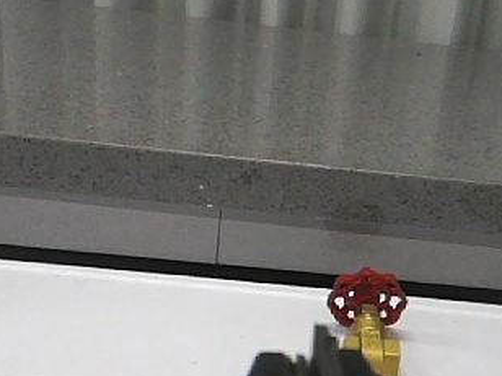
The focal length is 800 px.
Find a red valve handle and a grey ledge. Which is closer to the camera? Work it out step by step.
Red valve handle: at (378, 288), depth ≈ 52.2 cm
Grey ledge: at (331, 150), depth ≈ 59.2 cm
Depths: 52.2 < 59.2
Answer: red valve handle
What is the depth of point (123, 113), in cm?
62.8
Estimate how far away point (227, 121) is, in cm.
63.9
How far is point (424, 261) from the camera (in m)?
0.60
